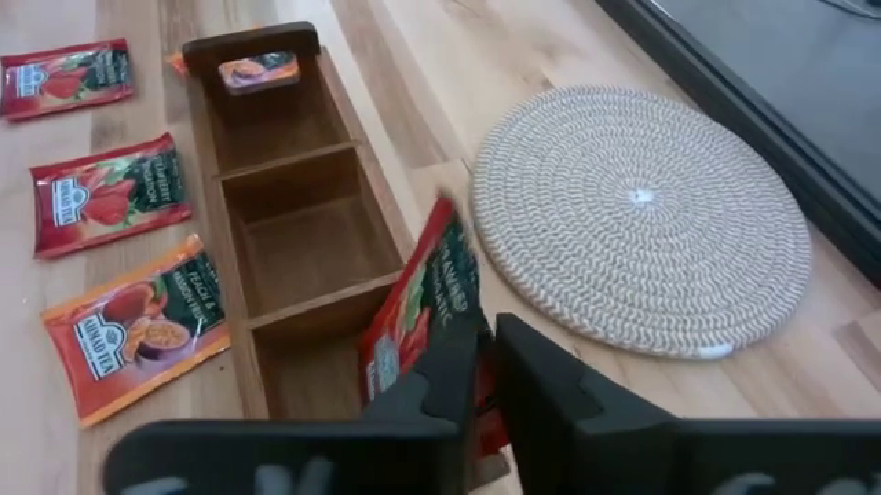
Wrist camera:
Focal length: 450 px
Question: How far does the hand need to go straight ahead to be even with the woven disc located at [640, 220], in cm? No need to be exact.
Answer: The woven disc located at [640, 220]: 15 centimetres.

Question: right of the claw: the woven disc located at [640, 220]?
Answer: Yes.

